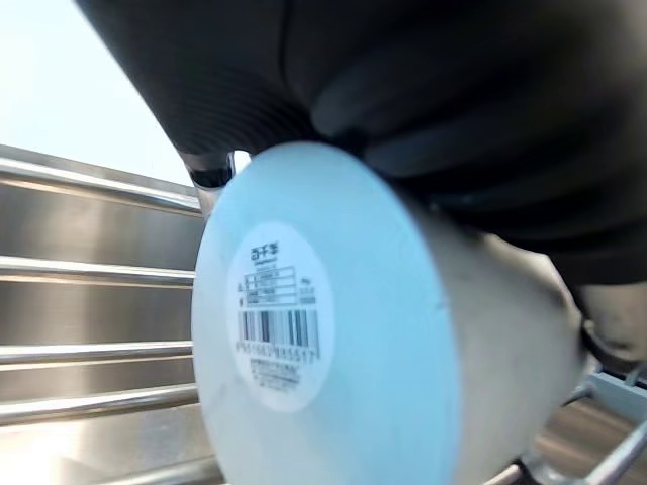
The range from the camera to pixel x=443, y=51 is 5 cm.
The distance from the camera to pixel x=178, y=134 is 9 cm.
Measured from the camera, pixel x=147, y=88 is 7 cm away.
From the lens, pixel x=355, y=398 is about 6 cm away.
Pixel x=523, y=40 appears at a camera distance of 5 cm.
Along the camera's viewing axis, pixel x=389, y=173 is 6 cm out.
